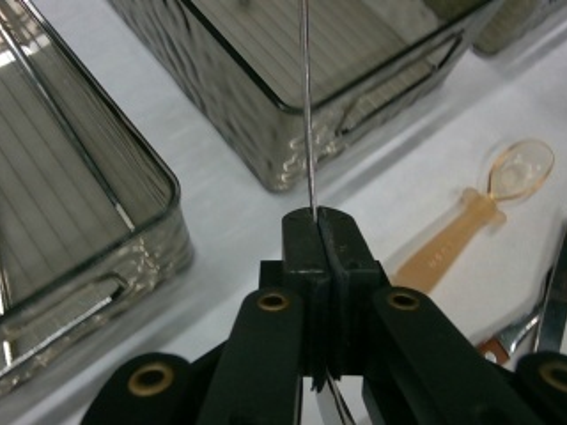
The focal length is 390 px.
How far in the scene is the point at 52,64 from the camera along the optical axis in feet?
0.740

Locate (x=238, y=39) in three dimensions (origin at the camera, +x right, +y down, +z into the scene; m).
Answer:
(-0.030, -0.113, 0.251)

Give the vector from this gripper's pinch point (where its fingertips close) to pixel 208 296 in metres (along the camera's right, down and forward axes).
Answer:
(-0.047, 0.034, 0.076)

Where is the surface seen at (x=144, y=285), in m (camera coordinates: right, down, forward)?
(-0.061, 0.032, 0.168)

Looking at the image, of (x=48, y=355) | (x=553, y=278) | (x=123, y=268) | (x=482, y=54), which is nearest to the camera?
(x=123, y=268)

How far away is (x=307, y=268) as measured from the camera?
8.0 cm

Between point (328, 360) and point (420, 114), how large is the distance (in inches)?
8.03

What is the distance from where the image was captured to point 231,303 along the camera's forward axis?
0.621 ft

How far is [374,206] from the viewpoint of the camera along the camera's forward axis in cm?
21.8

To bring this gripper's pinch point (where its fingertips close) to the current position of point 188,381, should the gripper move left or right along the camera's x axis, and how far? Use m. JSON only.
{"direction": "left", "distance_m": 0.023}

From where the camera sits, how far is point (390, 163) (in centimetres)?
23.0

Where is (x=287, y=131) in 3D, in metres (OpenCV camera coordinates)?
(0.002, -0.032, 0.154)

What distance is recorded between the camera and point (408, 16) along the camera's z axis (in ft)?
0.835

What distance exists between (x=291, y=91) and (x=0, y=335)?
19.1 cm

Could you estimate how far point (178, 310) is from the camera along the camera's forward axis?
185 millimetres

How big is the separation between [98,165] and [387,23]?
0.214m

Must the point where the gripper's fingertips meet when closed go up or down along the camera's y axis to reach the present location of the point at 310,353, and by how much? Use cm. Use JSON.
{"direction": "down", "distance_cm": 2.2}

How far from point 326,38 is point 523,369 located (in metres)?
0.247

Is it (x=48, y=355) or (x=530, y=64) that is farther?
(x=530, y=64)

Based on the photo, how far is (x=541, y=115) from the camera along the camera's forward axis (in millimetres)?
257

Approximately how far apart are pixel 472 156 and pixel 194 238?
17.5cm

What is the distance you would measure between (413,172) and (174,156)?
140 millimetres

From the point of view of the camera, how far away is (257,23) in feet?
0.847

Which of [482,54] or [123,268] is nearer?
[123,268]

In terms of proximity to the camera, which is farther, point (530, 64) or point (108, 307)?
point (530, 64)

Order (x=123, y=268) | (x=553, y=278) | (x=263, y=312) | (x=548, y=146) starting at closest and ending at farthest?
(x=263, y=312) → (x=123, y=268) → (x=553, y=278) → (x=548, y=146)

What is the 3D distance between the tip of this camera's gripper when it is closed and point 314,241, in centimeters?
2.4
